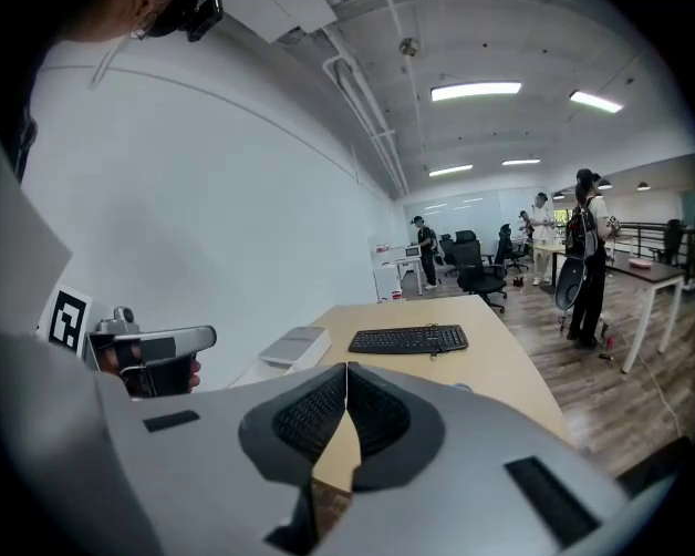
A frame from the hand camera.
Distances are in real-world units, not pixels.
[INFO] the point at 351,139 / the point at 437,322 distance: 2.90 m.
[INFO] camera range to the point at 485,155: 3.33 m.
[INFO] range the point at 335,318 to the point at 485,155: 5.95 m.
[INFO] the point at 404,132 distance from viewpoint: 2.93 m.
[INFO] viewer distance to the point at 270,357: 0.54 m.
